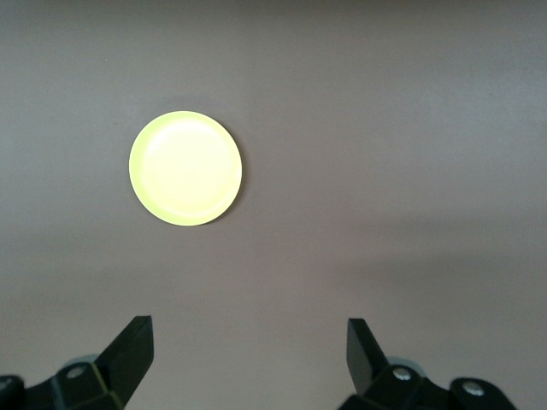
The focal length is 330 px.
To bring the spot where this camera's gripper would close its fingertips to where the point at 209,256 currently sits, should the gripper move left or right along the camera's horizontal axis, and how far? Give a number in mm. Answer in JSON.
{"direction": "left", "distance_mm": 100}

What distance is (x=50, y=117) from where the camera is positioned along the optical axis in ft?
1.782

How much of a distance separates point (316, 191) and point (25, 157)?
0.492 metres

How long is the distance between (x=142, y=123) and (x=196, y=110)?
92 mm

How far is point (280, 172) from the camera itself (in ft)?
1.758

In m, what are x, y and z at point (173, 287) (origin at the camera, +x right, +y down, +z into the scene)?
(-0.176, 0.139, 0.565)

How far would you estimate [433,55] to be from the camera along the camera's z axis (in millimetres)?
505

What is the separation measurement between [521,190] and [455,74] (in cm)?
21.3

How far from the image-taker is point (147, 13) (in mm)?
517

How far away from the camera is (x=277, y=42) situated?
0.513 metres

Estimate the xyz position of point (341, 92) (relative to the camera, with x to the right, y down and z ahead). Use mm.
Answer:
(103, -178, 517)

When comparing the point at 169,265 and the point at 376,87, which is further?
the point at 169,265

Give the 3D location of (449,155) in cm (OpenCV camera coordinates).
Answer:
(27.6, -8.1, 52.0)

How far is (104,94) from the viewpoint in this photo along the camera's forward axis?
0.535m

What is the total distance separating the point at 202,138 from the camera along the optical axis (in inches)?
20.95

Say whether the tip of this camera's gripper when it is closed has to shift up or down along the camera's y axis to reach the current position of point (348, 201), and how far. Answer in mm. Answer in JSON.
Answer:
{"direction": "up", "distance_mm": 68}

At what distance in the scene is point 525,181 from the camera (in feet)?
1.706

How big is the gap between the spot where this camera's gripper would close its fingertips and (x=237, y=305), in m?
0.417

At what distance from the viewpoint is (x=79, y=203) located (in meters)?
0.557

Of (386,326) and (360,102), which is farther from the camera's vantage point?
(386,326)

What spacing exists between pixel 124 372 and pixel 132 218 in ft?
1.556

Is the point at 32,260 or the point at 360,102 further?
the point at 32,260

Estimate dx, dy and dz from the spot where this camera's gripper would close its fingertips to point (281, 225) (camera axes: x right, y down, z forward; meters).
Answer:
(0.021, -0.029, 0.380)

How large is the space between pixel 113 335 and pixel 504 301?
671 millimetres

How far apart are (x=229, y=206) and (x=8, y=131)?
392 millimetres
